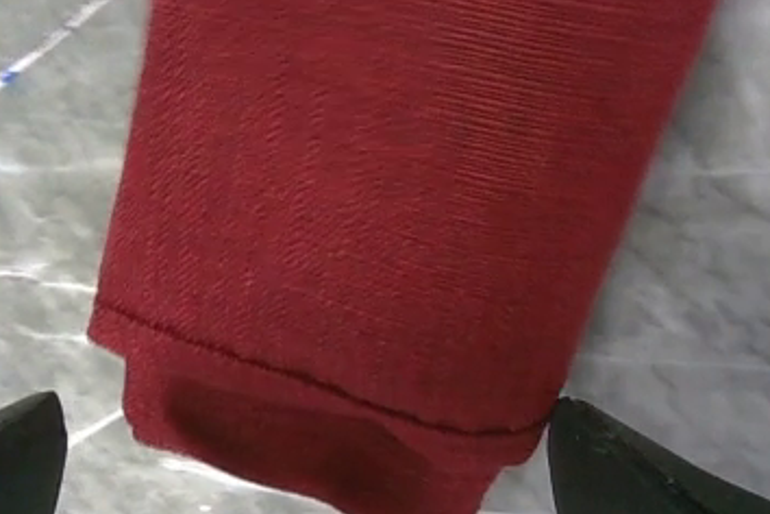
What distance is the red cloth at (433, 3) from the camera at? Roughly 12.0 centimetres.
Before grasping the red cloth, does the gripper need to go left? No
